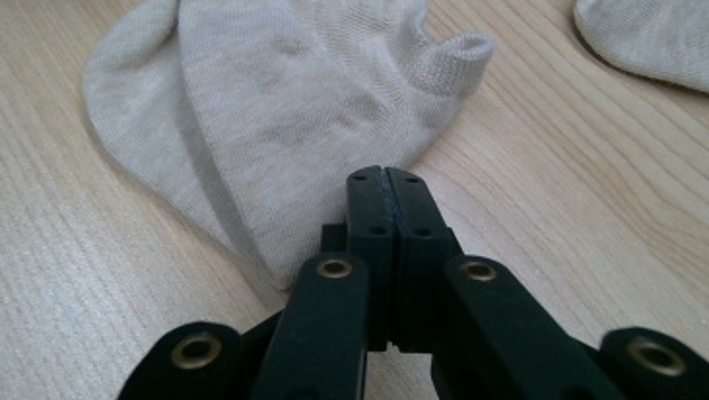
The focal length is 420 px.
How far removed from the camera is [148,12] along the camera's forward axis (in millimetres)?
124

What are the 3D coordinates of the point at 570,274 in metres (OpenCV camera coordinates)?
(0.058, 0.020, 0.115)

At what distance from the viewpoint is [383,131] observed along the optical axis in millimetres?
103

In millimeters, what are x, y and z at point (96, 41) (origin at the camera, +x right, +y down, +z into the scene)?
(-79, -48, 125)

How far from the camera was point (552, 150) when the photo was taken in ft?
0.43

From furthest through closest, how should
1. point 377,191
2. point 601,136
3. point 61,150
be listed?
point 601,136 > point 61,150 > point 377,191

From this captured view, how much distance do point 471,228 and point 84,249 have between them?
0.10m

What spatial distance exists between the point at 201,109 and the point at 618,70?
0.14 m

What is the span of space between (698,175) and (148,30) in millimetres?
177

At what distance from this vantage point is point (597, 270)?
11.7 cm

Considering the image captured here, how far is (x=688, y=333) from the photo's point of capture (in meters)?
0.11

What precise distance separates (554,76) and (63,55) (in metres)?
0.16

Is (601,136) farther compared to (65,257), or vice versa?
(601,136)

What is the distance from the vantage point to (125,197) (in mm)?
107

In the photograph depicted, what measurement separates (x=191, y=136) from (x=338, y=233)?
1.96 inches

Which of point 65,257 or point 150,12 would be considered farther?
point 150,12

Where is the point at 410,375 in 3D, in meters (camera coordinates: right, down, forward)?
(0.013, 0.041, 0.100)

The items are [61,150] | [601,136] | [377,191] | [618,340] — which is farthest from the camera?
[601,136]

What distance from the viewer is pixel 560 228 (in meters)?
0.12

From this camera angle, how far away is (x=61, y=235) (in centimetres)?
10.2

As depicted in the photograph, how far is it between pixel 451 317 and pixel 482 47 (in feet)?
0.22

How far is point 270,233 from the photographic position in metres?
0.09

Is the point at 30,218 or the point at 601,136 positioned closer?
the point at 30,218
